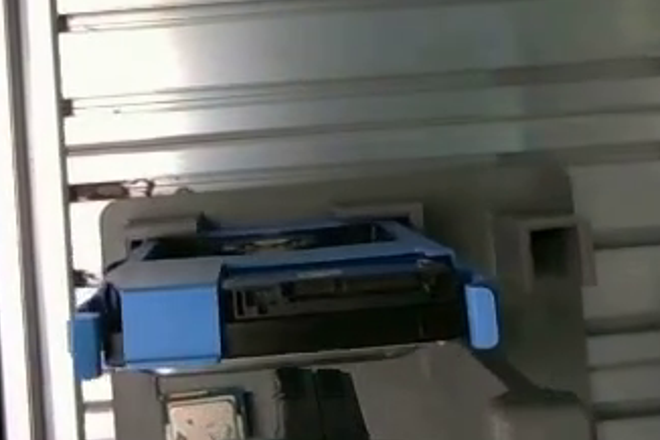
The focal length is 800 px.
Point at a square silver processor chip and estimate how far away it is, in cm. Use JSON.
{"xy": [205, 418], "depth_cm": 34.9}
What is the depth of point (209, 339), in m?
0.213
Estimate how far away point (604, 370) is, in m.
0.371
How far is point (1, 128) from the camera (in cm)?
37.4
